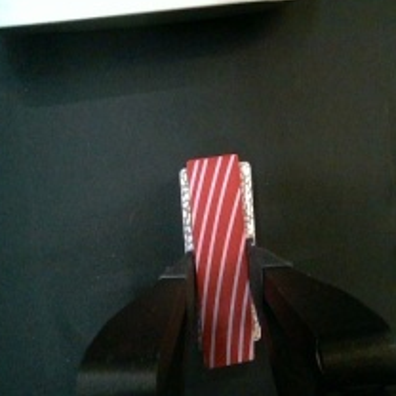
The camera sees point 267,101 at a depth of 165mm.
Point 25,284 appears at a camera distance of 157mm.
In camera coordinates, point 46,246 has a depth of 158mm.
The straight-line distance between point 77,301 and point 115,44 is 102mm.
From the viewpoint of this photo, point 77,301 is 159mm away.
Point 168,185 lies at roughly 162mm from the camera.
